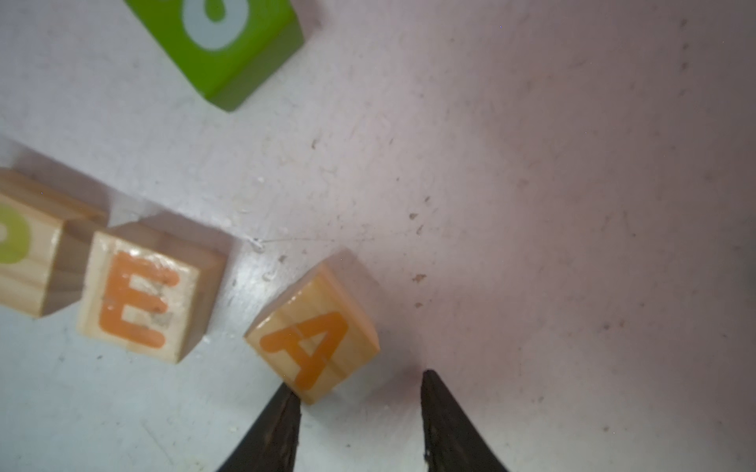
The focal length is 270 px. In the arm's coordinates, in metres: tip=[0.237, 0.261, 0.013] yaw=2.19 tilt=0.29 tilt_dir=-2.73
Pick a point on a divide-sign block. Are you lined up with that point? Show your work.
Divide-sign block: pixel (226, 41)
Where the gripper would land: (368, 376)
Gap right in the image ≈ -0.037 m
Gap up in the image ≈ 0.099 m
Image right, in the arm's axes = (cos(yaw), sin(yaw)) = (cos(2.19), sin(2.19)) = (-0.580, 0.814)
Image up, in the arm's axes = (-sin(yaw), cos(yaw)) = (-0.814, -0.580)
Move = gap right × image right + gap up × image up = -0.037 × (-0.580, 0.814) + 0.099 × (-0.814, -0.580) = (-0.059, -0.088) m
Target = tip + move = (0.237, 0.261) + (-0.059, -0.088) = (0.178, 0.173) m
Distance to move = √((-0.059)² + (-0.088)²) = 0.106 m
Lined up (within 0.02 m)? 0.106 ≥ 0.02, so no
